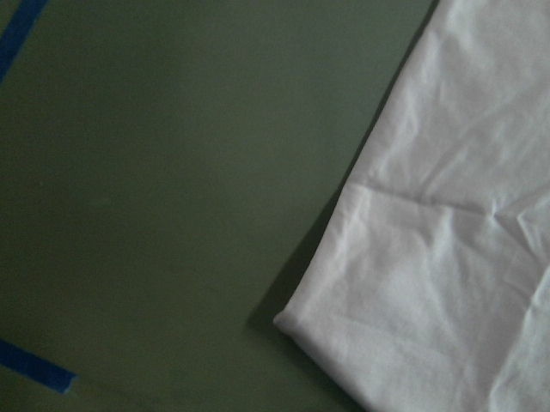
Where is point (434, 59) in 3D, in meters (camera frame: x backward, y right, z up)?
(-0.183, 0.073, 0.068)

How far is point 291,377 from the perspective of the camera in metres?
0.174

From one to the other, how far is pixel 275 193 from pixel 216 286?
0.156 feet

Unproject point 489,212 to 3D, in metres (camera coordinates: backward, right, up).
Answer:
(-0.182, 0.098, -0.002)

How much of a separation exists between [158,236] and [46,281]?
0.050 m

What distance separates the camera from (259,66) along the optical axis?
7.00 inches

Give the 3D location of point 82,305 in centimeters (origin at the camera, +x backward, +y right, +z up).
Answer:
(-16.9, -8.2, -4.1)

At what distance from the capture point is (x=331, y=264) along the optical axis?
0.173 m

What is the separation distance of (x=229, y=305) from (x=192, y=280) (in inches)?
0.77

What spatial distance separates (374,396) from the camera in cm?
17.0

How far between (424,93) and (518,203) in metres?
0.066

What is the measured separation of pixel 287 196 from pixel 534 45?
137 mm

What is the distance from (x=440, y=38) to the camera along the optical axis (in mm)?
184

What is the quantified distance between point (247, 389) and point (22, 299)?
0.102 metres

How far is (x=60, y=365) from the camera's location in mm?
167

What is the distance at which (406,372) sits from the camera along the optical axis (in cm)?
17.3

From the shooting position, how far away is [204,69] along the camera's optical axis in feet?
0.578

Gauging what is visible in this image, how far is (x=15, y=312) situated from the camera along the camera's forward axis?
0.549 feet
